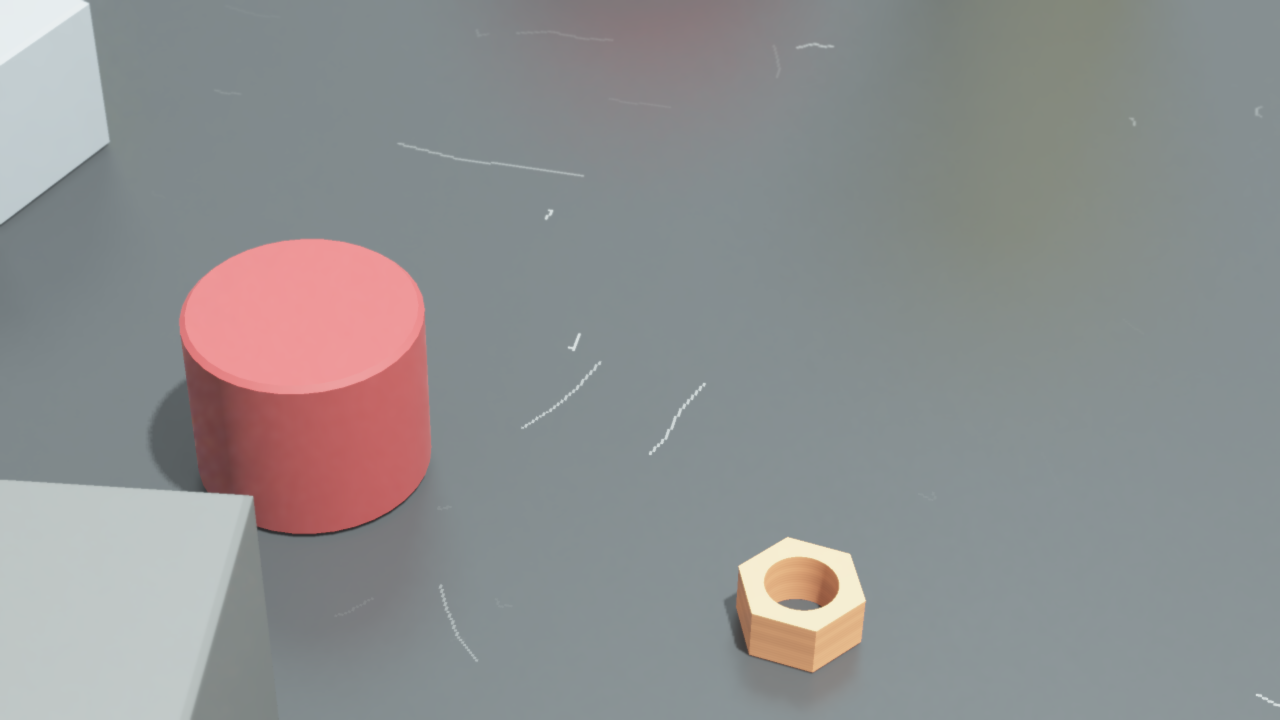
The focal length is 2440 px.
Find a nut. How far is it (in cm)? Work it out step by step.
Position in the image: (804, 581)
Edge pixels: (737, 588), (862, 621)
Size in pixels = sqrt((862 - 737)^2 + (621 - 588)^2) = 129 px
Actual size: about 1.8 cm
Distance = focal length * actual size / size in pixels = 2440 * 1.8 / 129 = 34.0 cm
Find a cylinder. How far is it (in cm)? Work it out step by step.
Position in the image: (308, 383)
Edge pixels: (293, 240), (324, 531)
Size in pixels = sqrt((324 - 293)^2 + (531 - 240)^2) = 293 px
Actual size: about 4.4 cm
Distance = focal length * actual size / size in pixels = 2440 * 4.4 / 293 = 36.6 cm
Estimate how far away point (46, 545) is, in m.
0.272
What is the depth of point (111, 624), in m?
0.263
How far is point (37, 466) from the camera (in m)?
0.368
